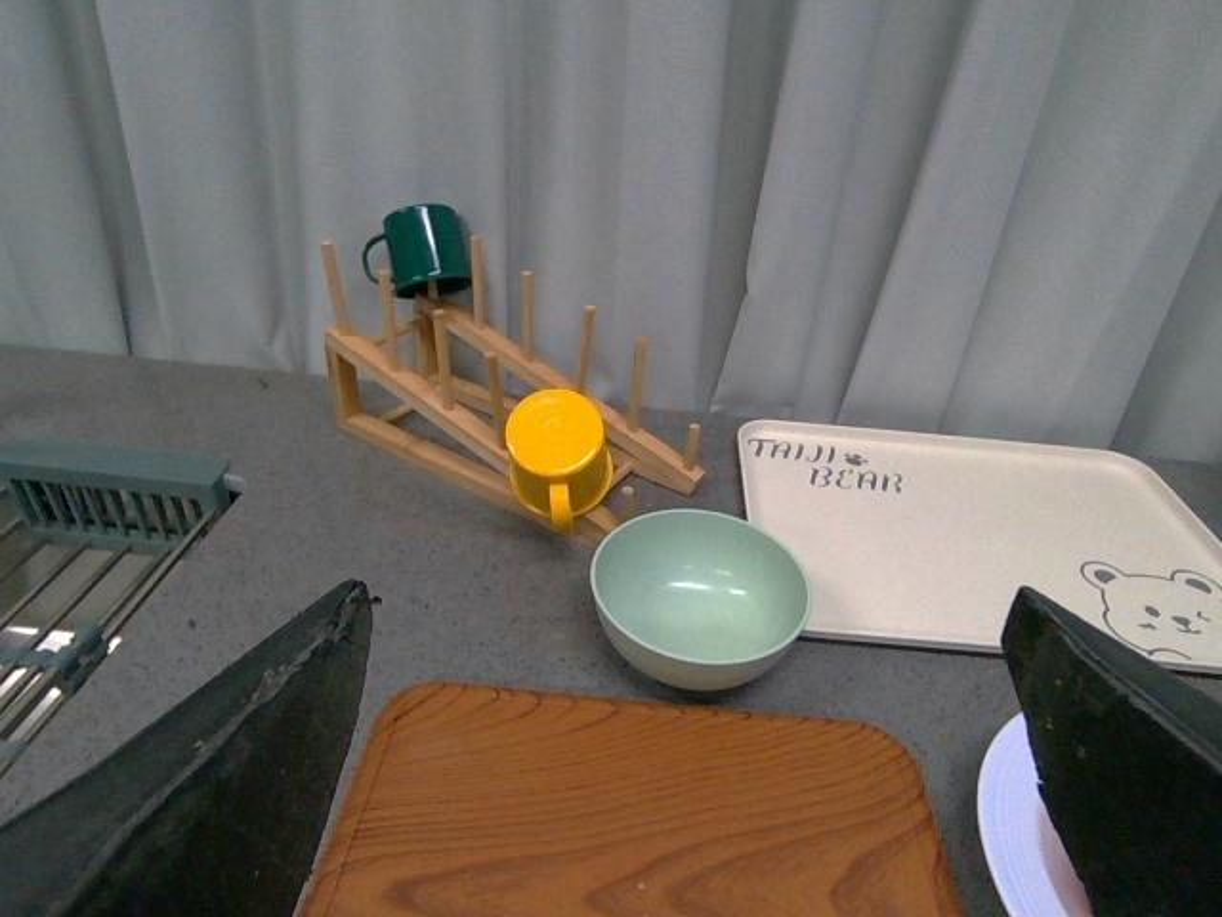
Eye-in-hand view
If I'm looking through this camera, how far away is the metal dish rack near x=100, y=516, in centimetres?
~64.3 centimetres
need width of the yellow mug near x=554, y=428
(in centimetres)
~6.7 centimetres
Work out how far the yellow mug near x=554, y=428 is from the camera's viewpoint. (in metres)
~0.514 metres
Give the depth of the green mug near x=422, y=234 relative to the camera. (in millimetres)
~671 millimetres
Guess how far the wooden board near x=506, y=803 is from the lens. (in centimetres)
~38.8 centimetres
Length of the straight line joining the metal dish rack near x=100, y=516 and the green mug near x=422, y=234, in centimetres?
~36.7 centimetres
